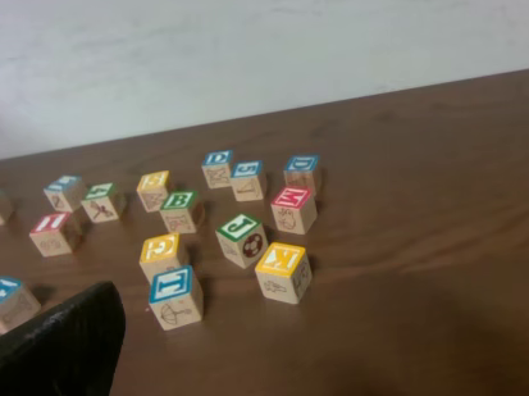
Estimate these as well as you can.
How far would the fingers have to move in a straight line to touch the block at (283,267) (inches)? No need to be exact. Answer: 8 inches
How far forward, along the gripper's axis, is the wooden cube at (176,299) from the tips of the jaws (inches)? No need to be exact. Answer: 6 inches
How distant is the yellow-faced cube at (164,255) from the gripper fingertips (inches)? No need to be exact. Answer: 11 inches
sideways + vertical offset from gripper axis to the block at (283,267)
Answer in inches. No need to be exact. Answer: left: 1 inch, down: 5 inches
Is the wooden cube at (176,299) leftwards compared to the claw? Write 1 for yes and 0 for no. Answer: 1
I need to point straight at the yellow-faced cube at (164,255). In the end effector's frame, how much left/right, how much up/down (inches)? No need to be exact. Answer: left: 5 inches, down: 5 inches
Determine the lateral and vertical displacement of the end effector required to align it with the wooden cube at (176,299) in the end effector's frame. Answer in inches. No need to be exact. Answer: left: 4 inches, down: 5 inches
